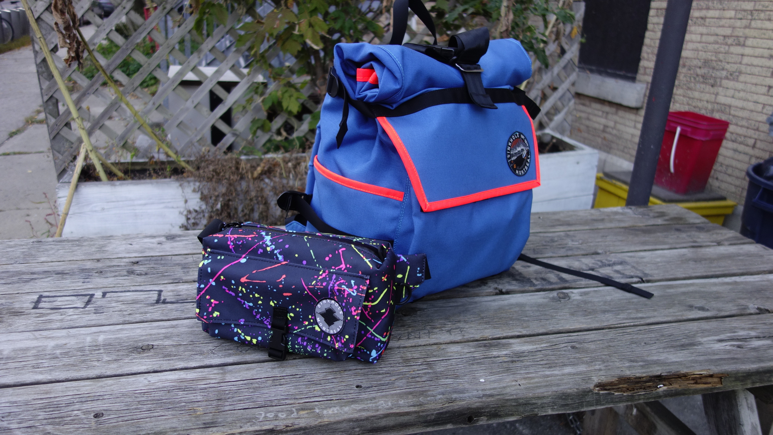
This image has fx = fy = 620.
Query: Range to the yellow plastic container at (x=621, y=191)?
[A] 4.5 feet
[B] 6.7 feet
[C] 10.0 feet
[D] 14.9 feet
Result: B
